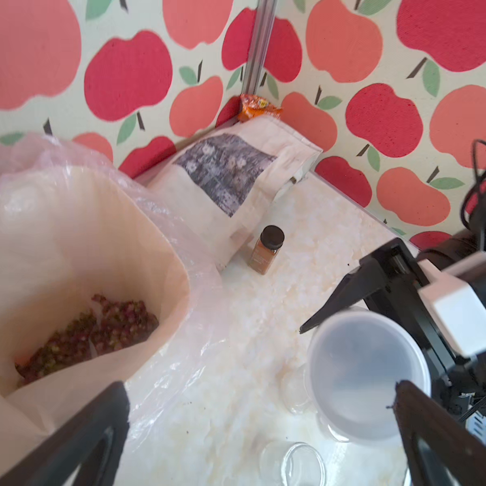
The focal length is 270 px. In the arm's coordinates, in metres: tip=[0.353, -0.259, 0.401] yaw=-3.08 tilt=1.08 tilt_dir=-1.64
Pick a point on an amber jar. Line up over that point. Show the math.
Amber jar: at (271, 237)
Where the gripper would land: (198, 425)
Offset right in the image ≈ 0.091 m
Offset up in the image ≈ 0.266 m
Image right, in the arm's axes = (cos(yaw), sin(yaw)) = (cos(-3.08), sin(-3.08)) = (-0.998, -0.062)
Image up, in the arm's axes = (-sin(yaw), cos(yaw)) = (0.062, -0.998)
Move = offset right × image right + offset up × image up = 0.091 × (-0.998, -0.062) + 0.266 × (0.062, -0.998) = (-0.074, -0.271) m
New position = tip + move = (0.353, -0.259) + (-0.074, -0.271) = (0.279, -0.530) m
Length of the move = √((-0.074)² + (-0.271)²) = 0.281 m
Lined up before moving (within 0.02 m)? 0.281 ≥ 0.02, so no
